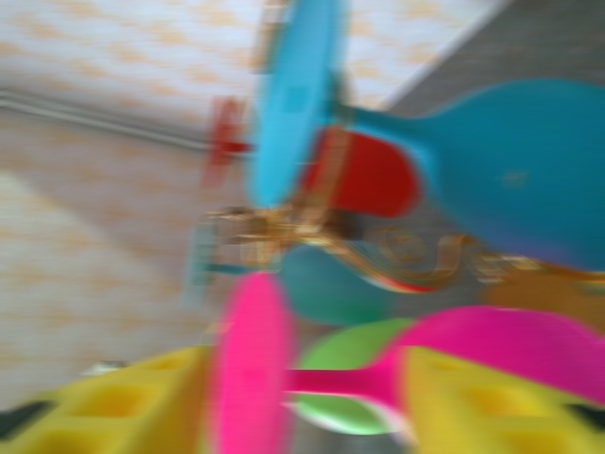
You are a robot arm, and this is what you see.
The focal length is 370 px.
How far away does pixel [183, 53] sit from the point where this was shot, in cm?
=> 60.2 cm
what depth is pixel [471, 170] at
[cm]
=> 13.7 cm
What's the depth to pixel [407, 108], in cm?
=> 64.9 cm
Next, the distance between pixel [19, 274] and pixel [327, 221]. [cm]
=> 57.4 cm
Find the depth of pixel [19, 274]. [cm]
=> 66.6 cm
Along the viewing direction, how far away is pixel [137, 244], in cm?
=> 76.0 cm
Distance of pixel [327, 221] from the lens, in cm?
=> 71.8 cm
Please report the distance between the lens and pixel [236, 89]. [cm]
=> 68.8 cm
